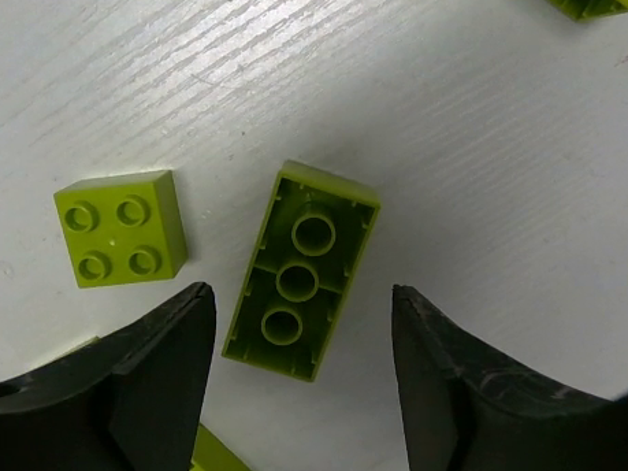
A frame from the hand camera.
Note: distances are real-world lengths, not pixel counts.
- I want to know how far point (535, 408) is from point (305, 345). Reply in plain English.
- distance from point (535, 408) to point (305, 345) is roughly 11.8 cm
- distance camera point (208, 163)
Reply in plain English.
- The picture puts point (208, 163) at a depth of 17.8 cm.
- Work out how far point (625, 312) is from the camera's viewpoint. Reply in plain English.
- From the viewpoint of this photo, point (625, 312) is 19.0 cm away.
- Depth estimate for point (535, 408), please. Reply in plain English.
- The distance between the lens and point (535, 408) is 6.4 cm.
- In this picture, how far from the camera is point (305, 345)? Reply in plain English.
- Point (305, 345) lies at roughly 17.7 cm from the camera.
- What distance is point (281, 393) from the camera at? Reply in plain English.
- The distance from the camera to point (281, 393) is 20.4 cm.
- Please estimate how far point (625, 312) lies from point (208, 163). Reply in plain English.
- The direct distance between point (625, 312) and point (208, 163) works out to 15.6 cm.
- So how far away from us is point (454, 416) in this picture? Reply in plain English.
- Point (454, 416) lies at roughly 7.5 cm from the camera.
